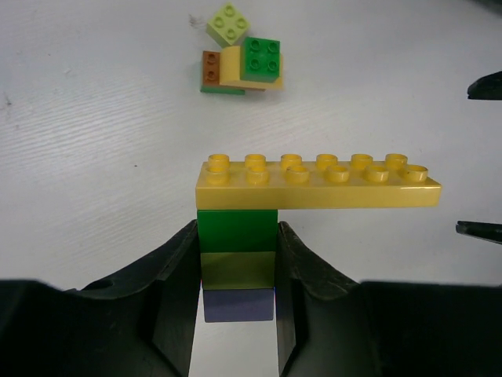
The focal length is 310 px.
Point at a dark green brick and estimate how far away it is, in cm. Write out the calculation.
Position in the image: (229, 231)
Edge pixels: (198, 231), (276, 231)
Apparent size = 276 - 198 = 78 px
Physical size ≈ 3.1 cm
Depth = focal length × physical size / apparent size = 310 × 3.1 / 78 = 12.3 cm
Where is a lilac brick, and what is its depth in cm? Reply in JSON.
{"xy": [229, 305], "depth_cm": 13.8}
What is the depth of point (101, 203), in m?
0.295
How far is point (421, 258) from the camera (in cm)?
38.6
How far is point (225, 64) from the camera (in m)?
0.281
